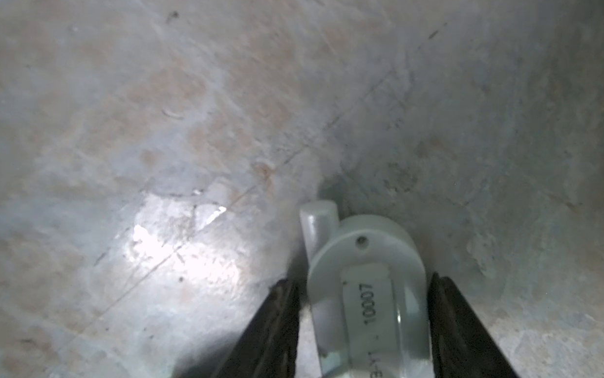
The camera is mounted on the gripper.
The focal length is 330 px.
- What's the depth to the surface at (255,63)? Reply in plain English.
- Around 8 cm.
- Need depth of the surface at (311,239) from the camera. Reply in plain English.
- Maybe 8 cm.
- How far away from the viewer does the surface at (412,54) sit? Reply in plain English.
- That's 8 cm.
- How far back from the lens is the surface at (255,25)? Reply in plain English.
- Estimated at 8 cm.
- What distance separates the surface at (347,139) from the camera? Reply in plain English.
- The depth is 9 cm.
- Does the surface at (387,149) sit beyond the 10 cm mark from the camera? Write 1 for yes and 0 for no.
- 0
